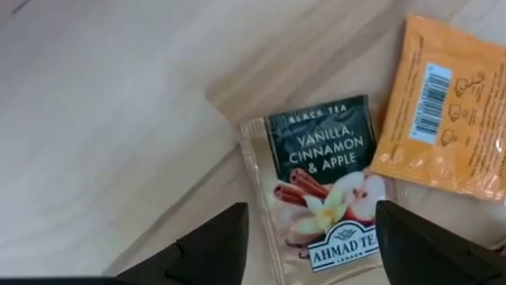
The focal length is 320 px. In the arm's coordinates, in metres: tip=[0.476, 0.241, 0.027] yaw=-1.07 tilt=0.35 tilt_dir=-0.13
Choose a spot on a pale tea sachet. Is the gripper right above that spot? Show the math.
Pale tea sachet: pixel (322, 192)
Spot straight below the gripper: (301, 206)
Error right in the picture: about 0.008 m
Error up in the picture: about 0.005 m
Picture right, in the arm's axes = (cos(yaw), sin(yaw)) = (cos(-1.07), sin(-1.07)) = (0.480, -0.877)
Picture up, in the arm's axes = (-sin(yaw), cos(yaw)) = (0.877, 0.480)
Move = error right * picture right + error up * picture up = 0.008 * (0.480, -0.877) + 0.005 * (0.877, 0.480) = (0.008, -0.005) m
Goal = tip + move = (0.476, 0.241) + (0.008, -0.005) = (0.484, 0.236) m
Length of the move = sqrt(0.008^2 + (-0.005)^2) = 0.009 m
Lined up (within 0.02 m)? 0.009 < 0.02, so yes
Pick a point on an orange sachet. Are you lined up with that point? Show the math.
Orange sachet: pixel (457, 110)
Spot straight below the gripper: (301, 206)
Error right in the picture: about 0.065 m
Error up in the picture: about 0.038 m
Picture right, in the arm's axes = (cos(yaw), sin(yaw)) = (cos(-1.07), sin(-1.07)) = (0.480, -0.877)
Picture up, in the arm's axes = (-sin(yaw), cos(yaw)) = (0.877, 0.480)
Move = error right * picture right + error up * picture up = 0.065 * (0.480, -0.877) + 0.038 * (0.877, 0.480) = (0.065, -0.039) m
Goal = tip + move = (0.476, 0.241) + (0.065, -0.039) = (0.541, 0.202) m
Length of the move = sqrt(0.065^2 + (-0.039)^2) = 0.076 m
Lined up (within 0.02 m)? 0.076 >= 0.02, so no
